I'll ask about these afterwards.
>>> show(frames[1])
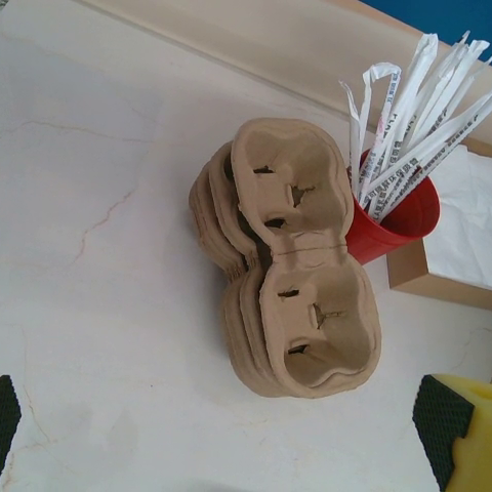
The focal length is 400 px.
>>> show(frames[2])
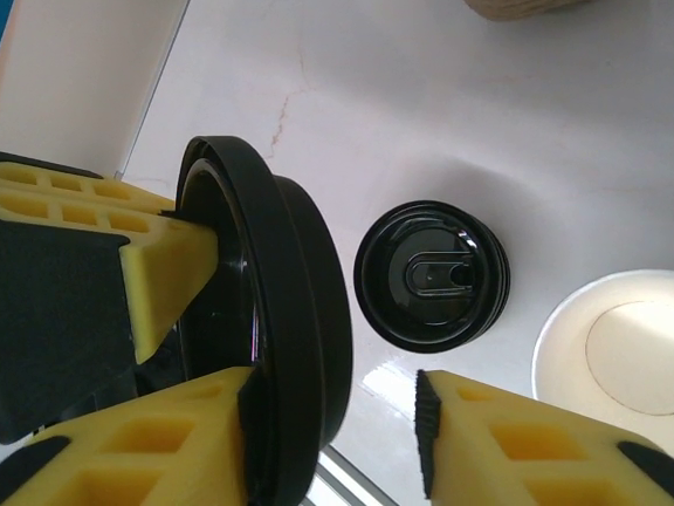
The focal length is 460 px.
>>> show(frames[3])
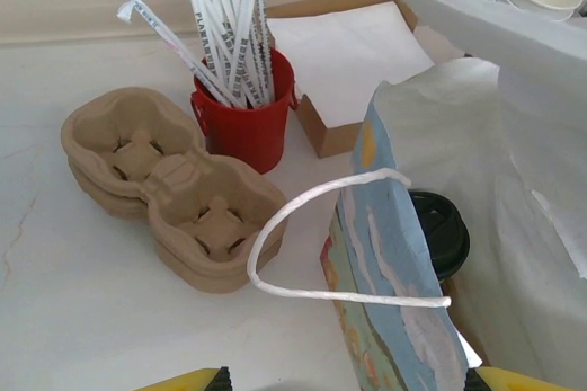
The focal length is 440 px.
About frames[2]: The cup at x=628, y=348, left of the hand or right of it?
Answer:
Right
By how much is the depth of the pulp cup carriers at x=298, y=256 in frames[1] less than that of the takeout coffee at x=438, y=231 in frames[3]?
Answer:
7.6 centimetres
